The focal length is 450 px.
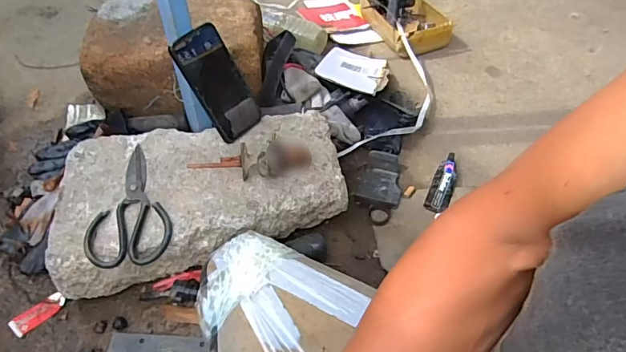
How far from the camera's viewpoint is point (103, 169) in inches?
26.77

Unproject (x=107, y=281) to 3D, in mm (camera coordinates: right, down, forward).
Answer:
(-281, 145, 620)

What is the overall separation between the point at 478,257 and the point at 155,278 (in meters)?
0.492

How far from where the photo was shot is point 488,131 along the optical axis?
88.3 centimetres

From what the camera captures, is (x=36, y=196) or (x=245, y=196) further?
(x=36, y=196)

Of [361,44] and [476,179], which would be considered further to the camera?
[361,44]

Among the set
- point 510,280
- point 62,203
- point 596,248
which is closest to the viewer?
point 596,248

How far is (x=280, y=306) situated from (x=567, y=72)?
0.852m

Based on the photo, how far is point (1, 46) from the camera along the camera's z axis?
1038 mm

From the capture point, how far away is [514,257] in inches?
12.65

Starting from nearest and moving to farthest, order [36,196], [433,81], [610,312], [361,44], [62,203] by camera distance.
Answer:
[610,312], [62,203], [36,196], [433,81], [361,44]

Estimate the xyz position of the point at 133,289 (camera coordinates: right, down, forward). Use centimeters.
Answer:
(-26.2, 16.6, 66.0)

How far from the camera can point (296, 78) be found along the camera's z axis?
900 millimetres

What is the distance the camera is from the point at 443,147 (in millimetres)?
861

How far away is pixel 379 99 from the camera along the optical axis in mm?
933

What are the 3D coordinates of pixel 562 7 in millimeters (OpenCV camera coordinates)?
(657, -443, 1192)

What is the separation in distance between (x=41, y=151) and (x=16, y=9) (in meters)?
0.542

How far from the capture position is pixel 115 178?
0.667 metres

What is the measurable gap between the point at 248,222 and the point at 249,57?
13.07 inches

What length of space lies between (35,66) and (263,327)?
0.857m

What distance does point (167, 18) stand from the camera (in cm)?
64.3

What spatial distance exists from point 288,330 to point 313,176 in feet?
0.831

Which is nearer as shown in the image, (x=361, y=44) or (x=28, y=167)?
(x=28, y=167)
